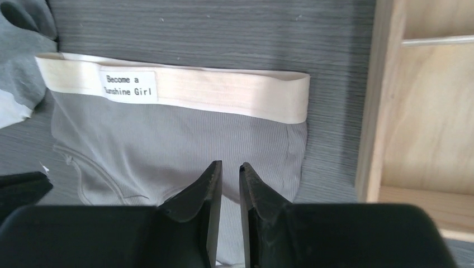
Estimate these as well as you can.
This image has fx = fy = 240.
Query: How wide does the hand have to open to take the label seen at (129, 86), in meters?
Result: 0.031m.
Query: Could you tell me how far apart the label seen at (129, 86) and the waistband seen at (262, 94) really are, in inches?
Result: 5.2in.
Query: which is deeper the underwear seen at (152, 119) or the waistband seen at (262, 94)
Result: The underwear.
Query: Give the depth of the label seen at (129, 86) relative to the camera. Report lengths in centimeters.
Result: 23.4cm.
